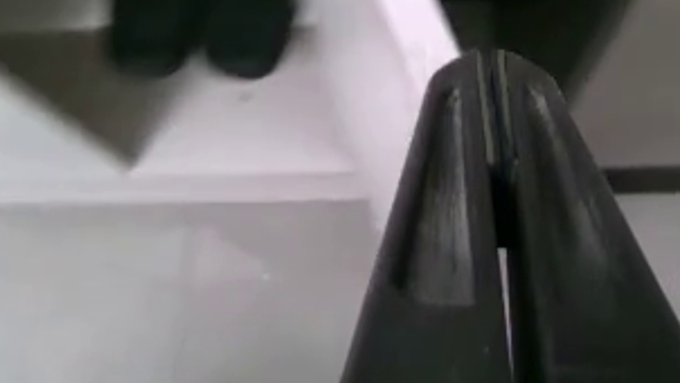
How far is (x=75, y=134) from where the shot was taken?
29.31 inches

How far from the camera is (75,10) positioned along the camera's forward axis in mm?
667

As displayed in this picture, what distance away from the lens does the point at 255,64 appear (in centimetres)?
63.6

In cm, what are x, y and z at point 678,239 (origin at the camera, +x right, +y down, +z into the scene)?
(46.3, 6.8, 97.0)

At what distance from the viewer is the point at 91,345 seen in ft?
3.36

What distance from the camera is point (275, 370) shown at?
1.00 meters

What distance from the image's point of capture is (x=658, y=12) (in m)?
0.42

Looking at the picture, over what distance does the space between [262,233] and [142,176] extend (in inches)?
7.49

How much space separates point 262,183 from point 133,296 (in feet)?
0.73

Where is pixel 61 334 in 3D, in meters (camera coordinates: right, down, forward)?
(-0.354, 0.181, 1.028)

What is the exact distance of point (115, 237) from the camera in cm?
103.2

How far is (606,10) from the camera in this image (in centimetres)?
43.7

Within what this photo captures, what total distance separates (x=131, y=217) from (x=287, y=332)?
0.845 ft

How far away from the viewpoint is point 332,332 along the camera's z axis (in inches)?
39.04

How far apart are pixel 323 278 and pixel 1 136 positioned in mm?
435

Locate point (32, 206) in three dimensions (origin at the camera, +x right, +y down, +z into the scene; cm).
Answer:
(-40.4, 1.6, 104.7)

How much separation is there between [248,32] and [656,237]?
0.64 metres
